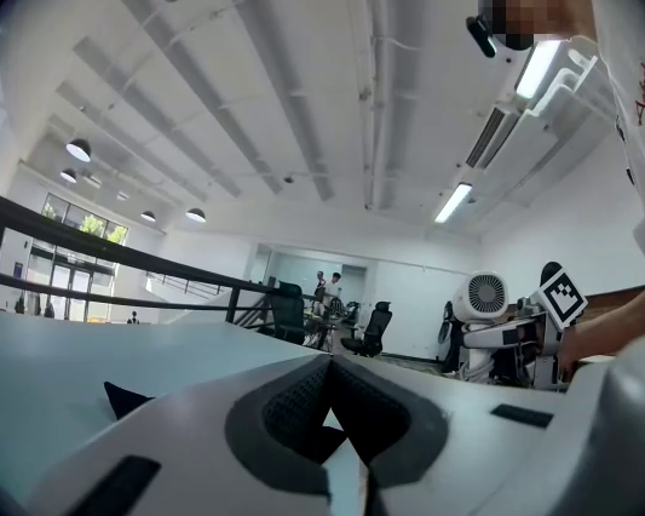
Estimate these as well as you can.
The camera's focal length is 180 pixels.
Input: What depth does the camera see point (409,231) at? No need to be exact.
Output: 170 in.
